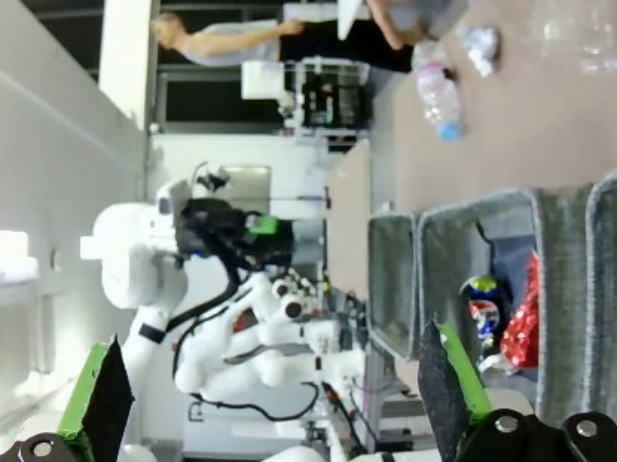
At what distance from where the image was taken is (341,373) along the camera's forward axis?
2075mm

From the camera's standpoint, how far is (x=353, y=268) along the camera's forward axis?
7.220ft

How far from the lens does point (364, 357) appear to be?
1.99 metres

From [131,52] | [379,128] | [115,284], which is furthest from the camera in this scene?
[131,52]

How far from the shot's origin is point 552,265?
0.40 metres

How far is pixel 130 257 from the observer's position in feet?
2.78

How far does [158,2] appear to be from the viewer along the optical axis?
5971mm

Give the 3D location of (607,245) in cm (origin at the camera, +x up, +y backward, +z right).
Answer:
(-1.2, -31.9, 19.5)

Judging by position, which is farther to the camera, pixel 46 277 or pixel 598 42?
pixel 46 277

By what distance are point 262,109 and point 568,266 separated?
224.00 inches

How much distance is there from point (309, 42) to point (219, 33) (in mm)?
523

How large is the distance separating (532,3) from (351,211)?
168.3cm

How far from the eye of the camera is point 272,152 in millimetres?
5881

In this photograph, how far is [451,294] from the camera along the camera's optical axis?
0.68 m

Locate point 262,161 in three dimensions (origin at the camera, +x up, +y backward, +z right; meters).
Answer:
(0.758, -5.875, -0.495)

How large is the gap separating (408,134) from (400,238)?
0.20 m

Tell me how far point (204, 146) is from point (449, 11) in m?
3.46

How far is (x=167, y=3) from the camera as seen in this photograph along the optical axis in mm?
6089

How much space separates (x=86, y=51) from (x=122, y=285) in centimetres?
580.3

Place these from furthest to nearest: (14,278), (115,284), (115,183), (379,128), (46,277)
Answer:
(115,183), (379,128), (46,277), (14,278), (115,284)

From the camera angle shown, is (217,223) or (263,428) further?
(263,428)

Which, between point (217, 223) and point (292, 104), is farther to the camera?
point (292, 104)

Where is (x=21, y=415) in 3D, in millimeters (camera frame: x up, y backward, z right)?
(-1138, -2826, -1685)
